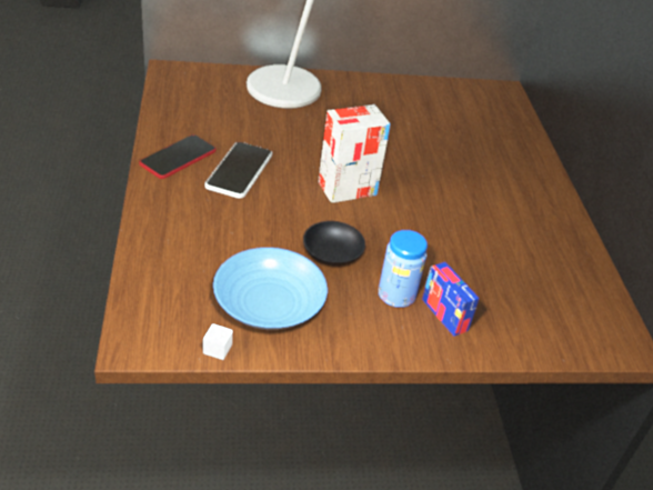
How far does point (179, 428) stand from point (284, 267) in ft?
2.40

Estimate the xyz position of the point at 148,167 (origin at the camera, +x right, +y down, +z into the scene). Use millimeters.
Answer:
(-331, -145, 1471)

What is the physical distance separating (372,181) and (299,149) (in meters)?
0.20

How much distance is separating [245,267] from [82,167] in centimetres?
144.8

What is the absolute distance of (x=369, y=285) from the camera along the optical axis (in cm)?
131.0

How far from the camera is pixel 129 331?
3.870 ft

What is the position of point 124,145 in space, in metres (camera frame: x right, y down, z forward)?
(-0.677, -0.336, 2.657)

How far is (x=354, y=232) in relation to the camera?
53.94 inches

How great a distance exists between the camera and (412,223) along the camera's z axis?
1443 mm

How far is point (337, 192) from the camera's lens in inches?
57.15

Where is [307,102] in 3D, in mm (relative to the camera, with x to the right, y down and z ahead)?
(-42, -307, 1699)

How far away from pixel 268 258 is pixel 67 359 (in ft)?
2.96

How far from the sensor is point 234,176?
4.853 feet

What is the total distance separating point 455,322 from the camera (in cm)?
122.7

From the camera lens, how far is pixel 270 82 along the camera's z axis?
1.73 m

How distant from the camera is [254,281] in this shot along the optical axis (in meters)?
1.28

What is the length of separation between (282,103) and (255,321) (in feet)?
2.06

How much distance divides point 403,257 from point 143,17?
88.9cm
